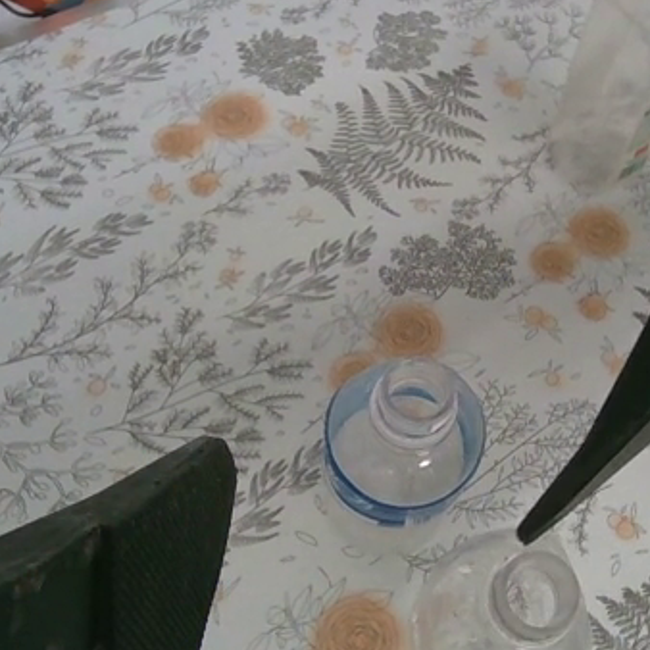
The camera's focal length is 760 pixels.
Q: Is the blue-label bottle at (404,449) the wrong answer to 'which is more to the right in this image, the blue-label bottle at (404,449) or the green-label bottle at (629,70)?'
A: yes
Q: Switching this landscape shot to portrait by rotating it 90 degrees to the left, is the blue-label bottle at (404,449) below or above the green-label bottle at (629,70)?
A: below
